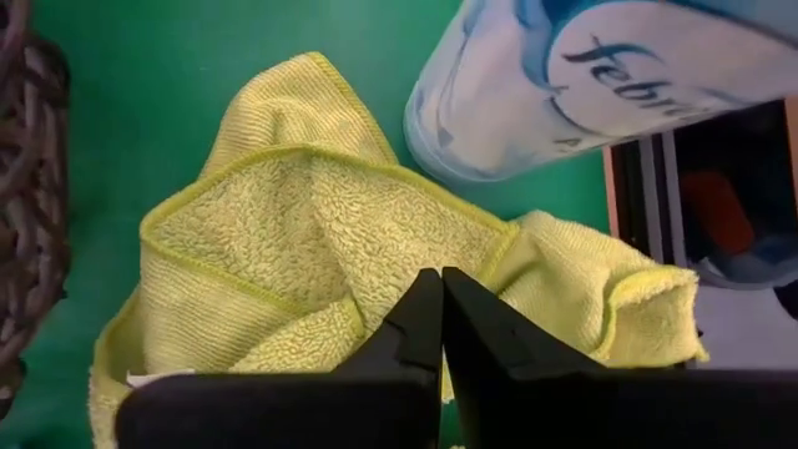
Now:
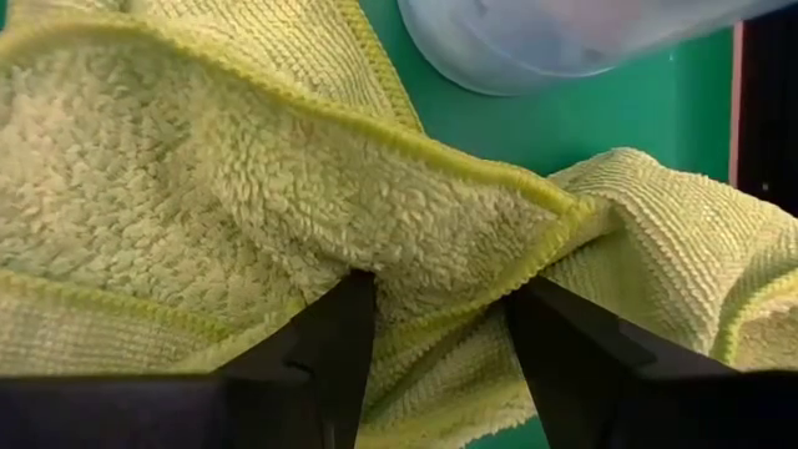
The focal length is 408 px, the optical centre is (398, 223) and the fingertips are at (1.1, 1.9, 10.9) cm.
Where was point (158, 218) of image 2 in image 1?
[278, 246]
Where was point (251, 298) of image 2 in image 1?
[321, 295]
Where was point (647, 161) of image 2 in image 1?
[546, 215]
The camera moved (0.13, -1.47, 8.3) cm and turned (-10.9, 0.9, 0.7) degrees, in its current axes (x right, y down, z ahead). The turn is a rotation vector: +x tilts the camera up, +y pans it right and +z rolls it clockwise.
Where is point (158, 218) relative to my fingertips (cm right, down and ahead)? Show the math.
In image 1: (278, 246)
Lens distortion: small
Without the rotation = (278, 246) rotated by (10.9, -0.9, -0.7) degrees = (270, 169)
Parallax in x = 270 - 158 = 112 px
Pixels from centre = 270 - 398 = -128 px
Depth = (focal length * move right - pixels from centre * move ahead) / parallax = (408 * 0.13 - (-128) * 8.3) / 112 = (53.04 - (-1062.4)) / 112 = 1115.44 / 112 = 10.0 cm
Right of the camera = (x - centre x) * depth / focal length = (158 - 398) * 10.0 / 408 = -5.9 cm
Down from the camera = (y - centre y) * depth / focal length = (218 - 223) * 10.0 / 408 = -0.1 cm
Offset = (right, down, depth) - fingertips = (-5.9, -0.1, 10.0) - (1.1, 1.9, 10.9) = (-7.0, -2.0, -0.9) cm
Would closing now pinch that exact spot? no
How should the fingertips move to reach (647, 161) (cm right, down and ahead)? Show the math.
In image 1: (546, 215)
Lens distortion: small
Without the rotation = (546, 215) rotated by (10.9, -0.9, -0.7) degrees = (541, 135)
Parallax in x = 541 - 647 = -106 px
Pixels from centre = 541 - 398 = 143 px
Depth = (focal length * move right - pixels from centre * move ahead) / parallax = (408 * 0.13 - 143 * 8.3) / (-106) = (53.04 - 1186.9) / (-106) = -1133.86 / (-106) = 10.7 cm
Right of the camera = (x - centre x) * depth / focal length = (647 - 398) * 10.7 / 408 = 6.5 cm
Down from the camera = (y - centre y) * depth / focal length = (161 - 223) * 10.7 / 408 = -1.6 cm
Offset = (right, down, depth) - fingertips = (6.5, -1.6, 10.7) - (1.1, 1.9, 10.9) = (5.4, -3.5, -0.2) cm
Would closing now pinch that exact spot? no
